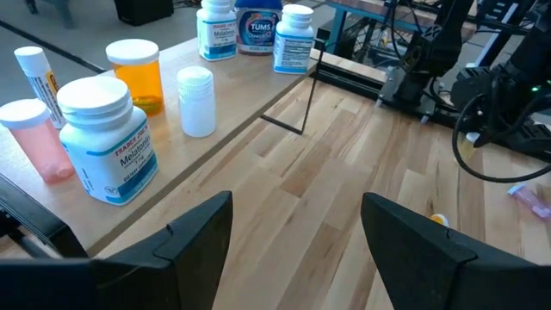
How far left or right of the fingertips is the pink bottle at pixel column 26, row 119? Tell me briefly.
17.4 cm left, approximately.
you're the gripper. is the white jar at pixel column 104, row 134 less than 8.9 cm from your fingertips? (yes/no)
no
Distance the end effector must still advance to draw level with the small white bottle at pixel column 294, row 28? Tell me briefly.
30.5 cm forward.
